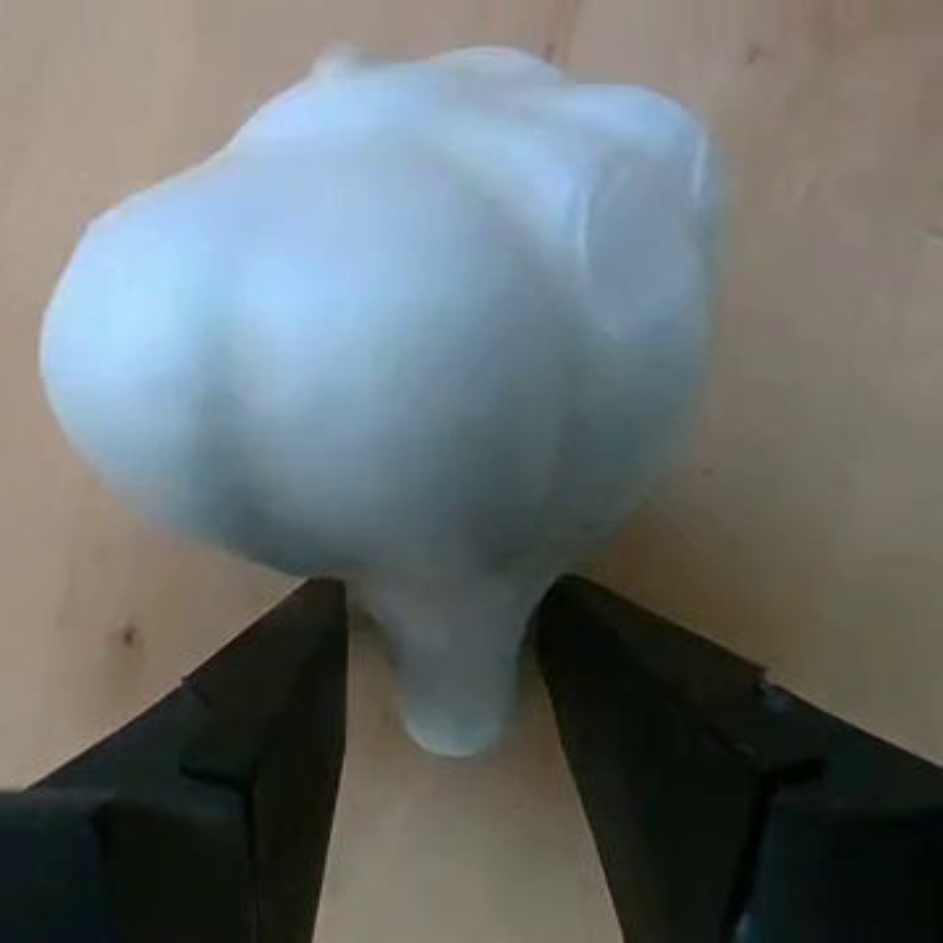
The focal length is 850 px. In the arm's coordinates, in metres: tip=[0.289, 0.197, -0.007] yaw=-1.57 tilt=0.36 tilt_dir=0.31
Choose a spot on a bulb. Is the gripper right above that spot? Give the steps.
Bulb: pixel (381, 315)
Going straight down, the gripper lands at: (452, 627)
Error right in the picture ~ -0.005 m
Error up in the picture ~ 0.034 m
Picture right, in the arm's axes = (cos(yaw), sin(yaw)) = (cos(-1.57), sin(-1.57)) = (0.001, -1.000)
Picture up, in the arm's axes = (-sin(yaw), cos(yaw)) = (1.000, 0.001)
Move = error right * picture right + error up * picture up = -0.005 * (0.001, -1.000) + 0.034 * (1.000, 0.001) = (0.034, 0.005) m
Target = tip + move = (0.289, 0.197) + (0.034, 0.005) = (0.323, 0.202) m
Distance to move = sqrt(0.034**2 + 0.005**2) = 0.034 m
Lined up (within 0.02 m)? 0.034 >= 0.02, so no
